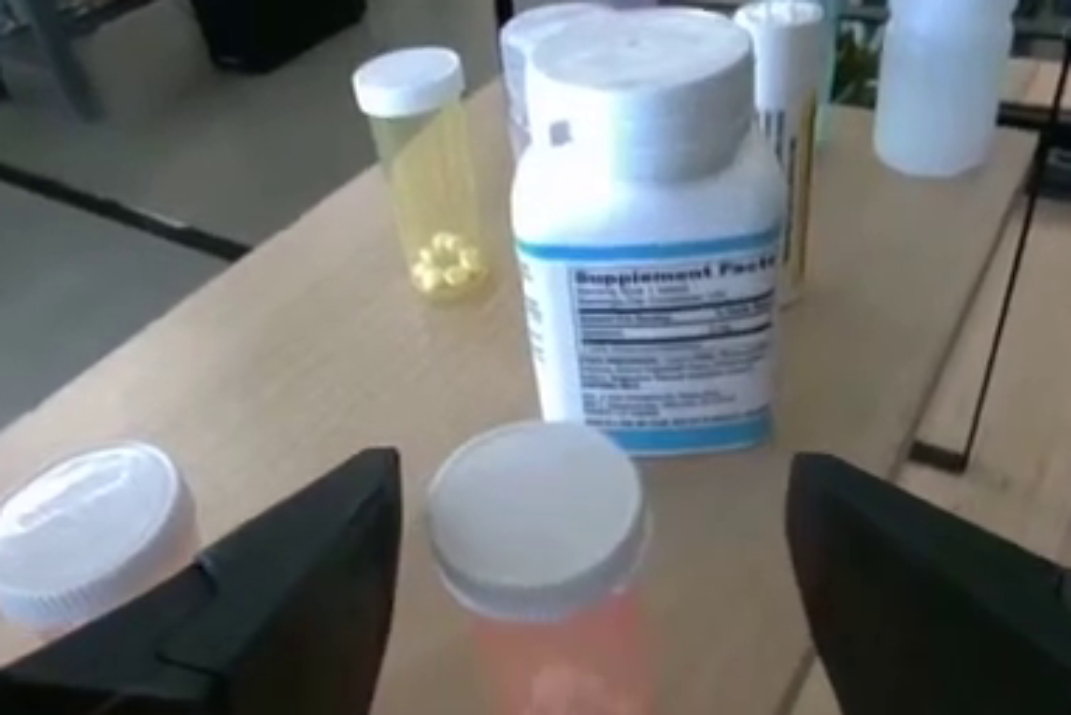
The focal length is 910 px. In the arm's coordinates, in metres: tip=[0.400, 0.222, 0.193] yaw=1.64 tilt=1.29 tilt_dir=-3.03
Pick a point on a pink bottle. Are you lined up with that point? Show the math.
Pink bottle: at (539, 514)
Where the gripper would land if lowered straight down: (614, 497)
Gap right in the picture ≈ -0.008 m
Gap up in the picture ≈ -0.004 m
Picture right, in the arm's axes = (cos(yaw), sin(yaw)) = (cos(1.64), sin(1.64)) = (-0.069, 0.998)
Picture up, in the arm's axes = (-sin(yaw), cos(yaw)) = (-0.998, -0.069)
Move = gap right × picture right + gap up × picture up = -0.008 × (-0.069, 0.998) + (-0.004) × (-0.998, -0.069) = (0.005, -0.008) m
New position = tip + move = (0.400, 0.222) + (0.005, -0.008) = (0.405, 0.214) m
Distance to move = √(0.005² + (-0.008)²) = 0.009 m
Lined up (within 0.02 m)? 0.009 < 0.02, so yes
